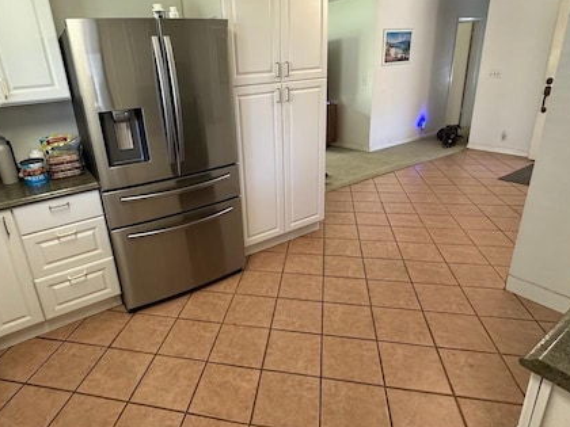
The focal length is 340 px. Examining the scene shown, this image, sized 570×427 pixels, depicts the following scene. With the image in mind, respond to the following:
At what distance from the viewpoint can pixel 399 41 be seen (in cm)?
533

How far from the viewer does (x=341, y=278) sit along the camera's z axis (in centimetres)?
253

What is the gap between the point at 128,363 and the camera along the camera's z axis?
178 cm

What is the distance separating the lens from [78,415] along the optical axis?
1519 mm

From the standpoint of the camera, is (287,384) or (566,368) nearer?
(566,368)

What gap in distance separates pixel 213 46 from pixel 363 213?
87.9 inches

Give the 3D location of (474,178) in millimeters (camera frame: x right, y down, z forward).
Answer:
(2223, -452, 4440)

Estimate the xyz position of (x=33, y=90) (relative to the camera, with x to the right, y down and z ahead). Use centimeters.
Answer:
(-143, -70, 172)

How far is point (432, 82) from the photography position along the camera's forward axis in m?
6.14

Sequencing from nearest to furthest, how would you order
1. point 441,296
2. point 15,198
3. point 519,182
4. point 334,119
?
point 15,198, point 441,296, point 519,182, point 334,119

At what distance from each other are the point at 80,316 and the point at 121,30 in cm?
173

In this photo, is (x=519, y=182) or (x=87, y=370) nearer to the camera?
(x=87, y=370)

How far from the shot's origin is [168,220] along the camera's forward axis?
2.06m

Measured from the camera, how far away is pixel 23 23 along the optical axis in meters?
1.61

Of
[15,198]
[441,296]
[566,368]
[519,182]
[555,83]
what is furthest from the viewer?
[519,182]

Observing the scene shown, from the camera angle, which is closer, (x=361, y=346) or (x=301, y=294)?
(x=361, y=346)

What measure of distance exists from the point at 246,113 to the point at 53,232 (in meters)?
1.40

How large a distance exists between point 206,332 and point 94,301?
2.43 feet

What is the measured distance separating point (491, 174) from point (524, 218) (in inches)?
103

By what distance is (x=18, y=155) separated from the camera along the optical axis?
6.64 ft

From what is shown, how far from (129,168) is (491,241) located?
9.29ft

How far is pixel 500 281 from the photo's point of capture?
2.53 meters

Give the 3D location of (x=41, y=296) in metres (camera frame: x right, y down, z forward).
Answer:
(-1.40, 0.47, 1.83)
